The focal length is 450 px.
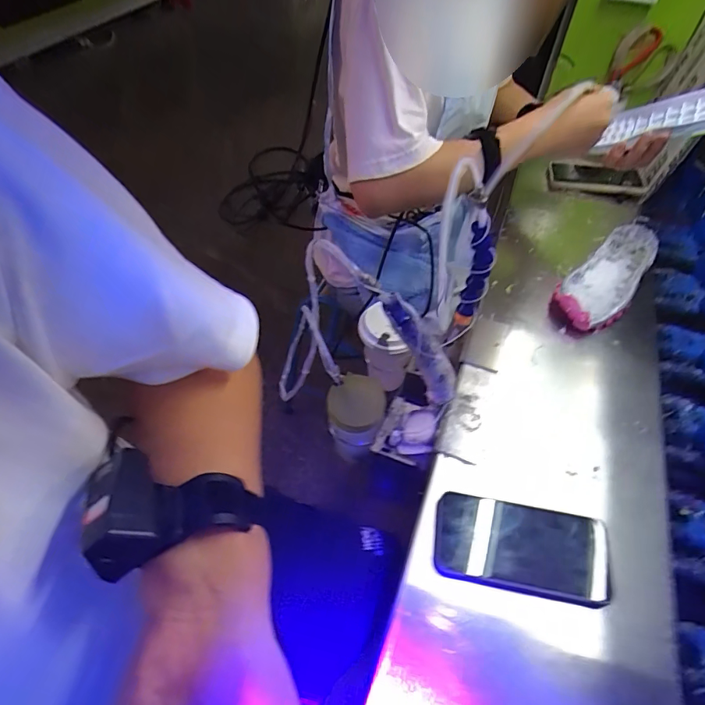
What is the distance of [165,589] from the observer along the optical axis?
235 millimetres

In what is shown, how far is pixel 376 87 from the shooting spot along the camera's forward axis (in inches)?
21.85

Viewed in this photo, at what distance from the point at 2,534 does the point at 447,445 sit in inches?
15.75

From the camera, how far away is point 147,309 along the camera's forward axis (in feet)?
0.80

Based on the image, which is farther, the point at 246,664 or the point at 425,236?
the point at 425,236

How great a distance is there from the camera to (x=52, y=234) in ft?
0.63

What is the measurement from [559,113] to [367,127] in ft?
0.82

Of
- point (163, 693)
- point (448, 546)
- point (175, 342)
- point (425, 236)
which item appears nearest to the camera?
point (163, 693)

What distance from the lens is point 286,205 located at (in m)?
0.71

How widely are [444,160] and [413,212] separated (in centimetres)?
24.8

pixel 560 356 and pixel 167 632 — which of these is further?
pixel 560 356

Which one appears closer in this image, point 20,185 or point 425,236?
point 20,185

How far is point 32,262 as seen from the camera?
0.19 metres

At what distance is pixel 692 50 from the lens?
2.855 feet

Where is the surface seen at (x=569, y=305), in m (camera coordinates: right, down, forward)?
(0.296, -0.064, 0.610)

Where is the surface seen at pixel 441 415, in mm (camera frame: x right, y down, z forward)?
(108, 76, 543)

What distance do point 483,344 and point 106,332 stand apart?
0.48 meters

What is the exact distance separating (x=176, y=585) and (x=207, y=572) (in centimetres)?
1.6

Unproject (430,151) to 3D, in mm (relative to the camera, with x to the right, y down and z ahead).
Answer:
(91, -236, 525)

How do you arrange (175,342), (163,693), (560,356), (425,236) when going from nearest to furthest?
(163,693) < (175,342) < (560,356) < (425,236)

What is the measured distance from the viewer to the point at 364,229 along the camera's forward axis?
79.4 centimetres

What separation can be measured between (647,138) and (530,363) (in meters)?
0.34

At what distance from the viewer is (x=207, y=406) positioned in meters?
0.32
